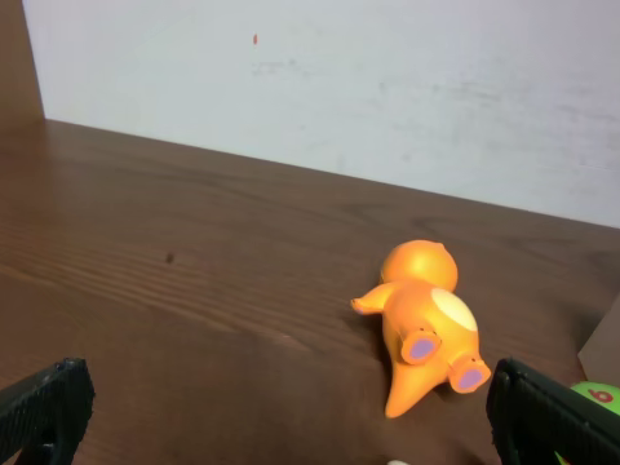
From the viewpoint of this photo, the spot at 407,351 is 26.7 cm away.
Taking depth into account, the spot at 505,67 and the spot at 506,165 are 12.9 cm apart.
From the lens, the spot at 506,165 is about 58.6 cm away.
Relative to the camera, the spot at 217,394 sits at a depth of 28.5 cm.
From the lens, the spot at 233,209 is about 50.2 cm away.
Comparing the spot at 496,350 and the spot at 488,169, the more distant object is the spot at 488,169.
